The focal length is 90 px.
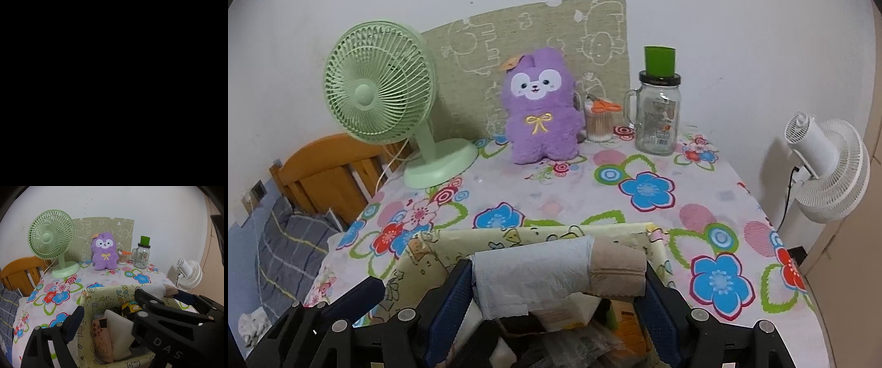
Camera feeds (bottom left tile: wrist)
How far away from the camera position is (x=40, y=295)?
265mm

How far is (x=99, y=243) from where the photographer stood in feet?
1.331

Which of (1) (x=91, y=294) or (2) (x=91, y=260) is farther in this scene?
(2) (x=91, y=260)

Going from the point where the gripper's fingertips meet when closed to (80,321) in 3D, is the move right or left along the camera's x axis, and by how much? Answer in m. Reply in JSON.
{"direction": "left", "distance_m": 0.039}

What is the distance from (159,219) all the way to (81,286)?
2.172 feet

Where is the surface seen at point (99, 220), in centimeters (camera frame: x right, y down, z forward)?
(-7.6, -36.8, 39.5)

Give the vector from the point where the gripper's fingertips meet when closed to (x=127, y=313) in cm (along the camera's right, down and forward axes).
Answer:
(2.9, 2.3, 2.9)

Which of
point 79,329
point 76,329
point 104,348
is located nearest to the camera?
point 76,329

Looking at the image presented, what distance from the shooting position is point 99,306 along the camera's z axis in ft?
0.650

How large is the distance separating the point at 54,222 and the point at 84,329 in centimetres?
34.1

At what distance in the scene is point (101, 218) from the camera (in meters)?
0.392

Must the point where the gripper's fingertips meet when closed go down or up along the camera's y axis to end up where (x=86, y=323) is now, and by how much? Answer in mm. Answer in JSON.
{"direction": "down", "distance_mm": 32}

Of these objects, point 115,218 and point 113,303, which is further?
point 115,218

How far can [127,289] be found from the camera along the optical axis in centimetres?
18.6

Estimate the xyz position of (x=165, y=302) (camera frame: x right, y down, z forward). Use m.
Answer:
(0.124, 0.044, 0.174)

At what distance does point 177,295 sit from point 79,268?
1.473 feet

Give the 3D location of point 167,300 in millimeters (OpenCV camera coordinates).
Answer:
(128, 38, 169)

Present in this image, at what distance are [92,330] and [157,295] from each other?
140 millimetres

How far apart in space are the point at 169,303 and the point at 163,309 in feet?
0.444

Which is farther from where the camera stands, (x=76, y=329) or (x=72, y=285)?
(x=72, y=285)

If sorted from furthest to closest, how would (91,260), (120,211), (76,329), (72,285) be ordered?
(91,260)
(120,211)
(72,285)
(76,329)

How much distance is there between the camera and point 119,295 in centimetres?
18.8

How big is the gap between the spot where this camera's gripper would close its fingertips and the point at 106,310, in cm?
3.6

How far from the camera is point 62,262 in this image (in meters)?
0.384

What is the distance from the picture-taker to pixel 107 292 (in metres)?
0.178

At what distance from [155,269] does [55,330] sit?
552 millimetres

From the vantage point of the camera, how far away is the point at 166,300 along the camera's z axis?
0.171m
